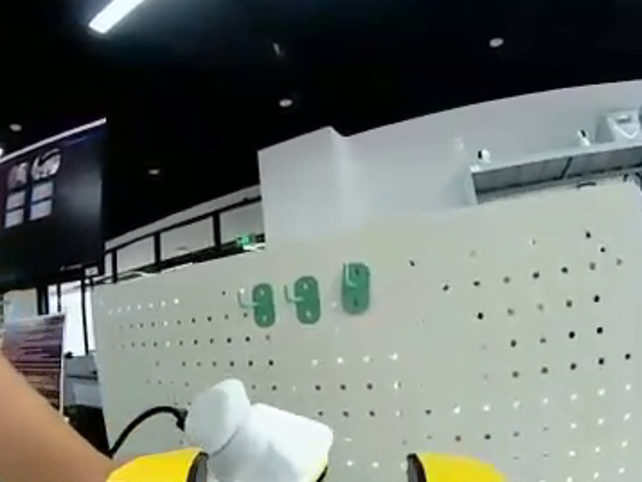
distance camera the pegboard at (459, 374)
No need to be exact. 29 centimeters.
From the camera's viewpoint, is the point at (484, 324) closer in than the point at (279, 313)? Yes.
What's the camera depth reading for the point at (502, 380)? No need to be exact. 27 centimeters.
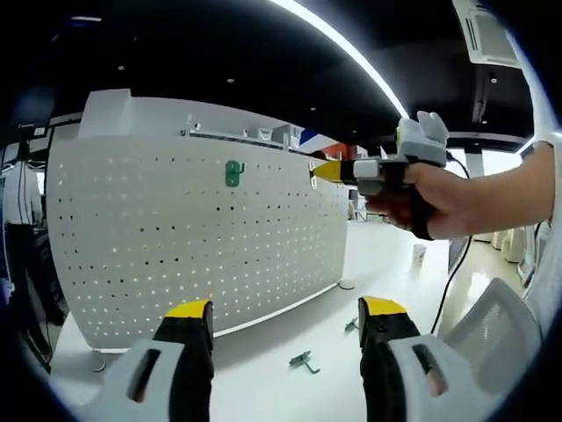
distance camera the tabletop at (263, 369)
No need to be exact. 23 centimeters.
From the camera's viewpoint, is the point at (378, 110) closer in than the point at (315, 293)? No.
What's the camera depth reading for the point at (298, 189)? No need to be exact. 40 centimeters.
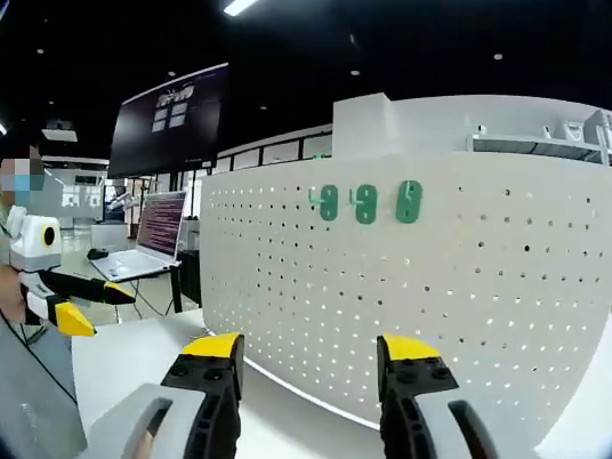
distance camera the dark screen at (172, 121)
No need to be exact. 65 centimeters.
From the camera's viewpoint, is the laptop at (143, 252) closer in than the white perforated mounting plate at (419, 287)? No.
What's the camera depth reading for the point at (234, 283)? No need to be exact. 43 centimeters.
